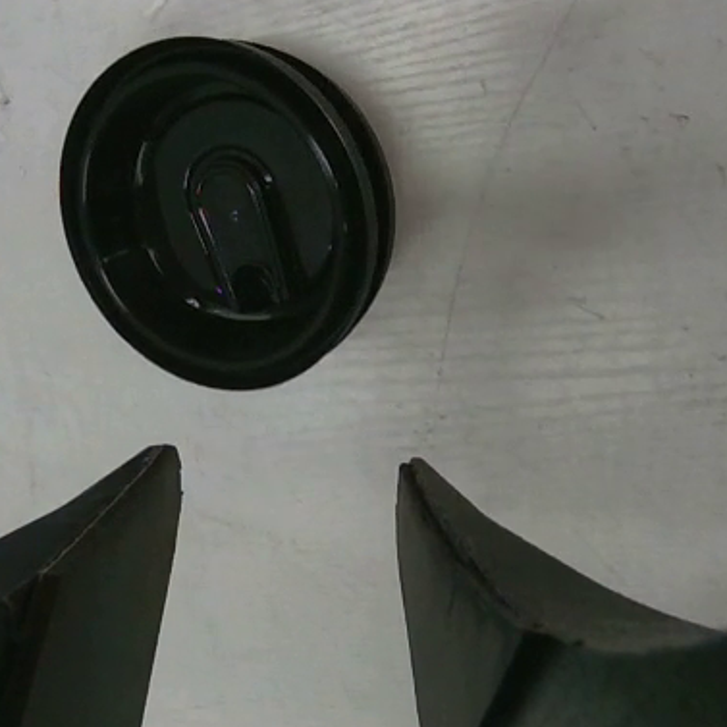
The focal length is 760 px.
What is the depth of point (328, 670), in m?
0.286
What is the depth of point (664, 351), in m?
0.209
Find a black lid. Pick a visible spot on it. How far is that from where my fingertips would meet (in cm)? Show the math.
Where the fingertips would meet: pixel (284, 470), depth ≈ 14.9 cm
Black lid: pixel (226, 186), depth ≈ 20.8 cm
Forward = object depth − fingertip depth = 20.8 − 14.9 = 5.9 cm
Right of the fingertips ≈ -1.8 cm
Down from the fingertips ≈ -7.1 cm
Straight-line distance = √(forward² + right² + down²) = √(5.9² + (-1.8)² + (-7.1)²) = 9.4 cm
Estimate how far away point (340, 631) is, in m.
0.278
